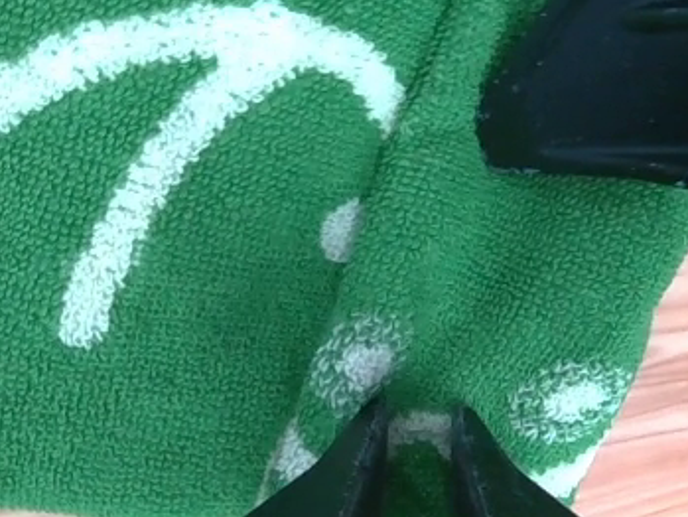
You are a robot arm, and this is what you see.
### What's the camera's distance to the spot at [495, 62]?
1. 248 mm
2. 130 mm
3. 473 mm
2. 130 mm

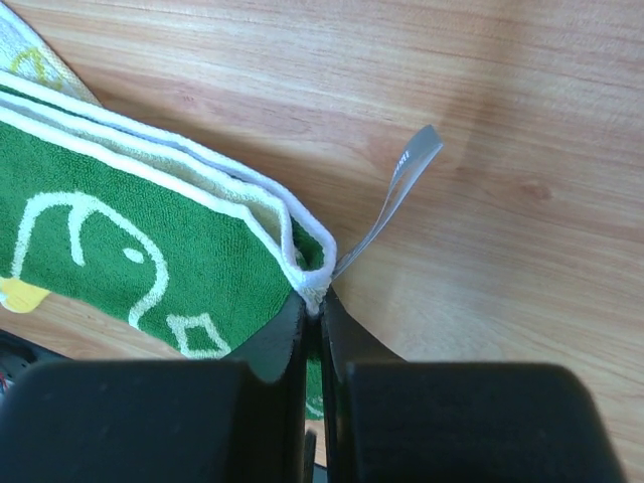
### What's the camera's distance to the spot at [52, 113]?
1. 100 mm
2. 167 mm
2. 167 mm

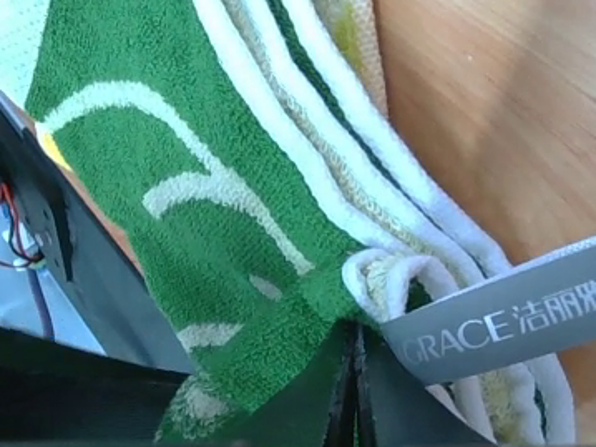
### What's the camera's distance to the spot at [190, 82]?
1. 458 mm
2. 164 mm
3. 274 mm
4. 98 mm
2. 164 mm

